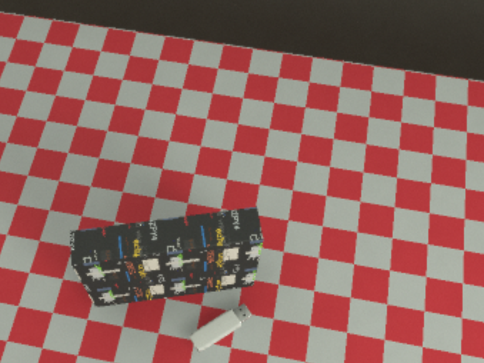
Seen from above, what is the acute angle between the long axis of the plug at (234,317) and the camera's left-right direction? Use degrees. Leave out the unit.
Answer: 34
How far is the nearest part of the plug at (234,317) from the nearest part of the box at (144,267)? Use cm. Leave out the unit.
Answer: 1.5
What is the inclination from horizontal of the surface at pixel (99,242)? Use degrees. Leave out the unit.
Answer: 0
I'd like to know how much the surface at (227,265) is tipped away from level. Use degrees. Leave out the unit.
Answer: 90
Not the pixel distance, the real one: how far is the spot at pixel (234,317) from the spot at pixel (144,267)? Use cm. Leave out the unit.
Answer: 10.1
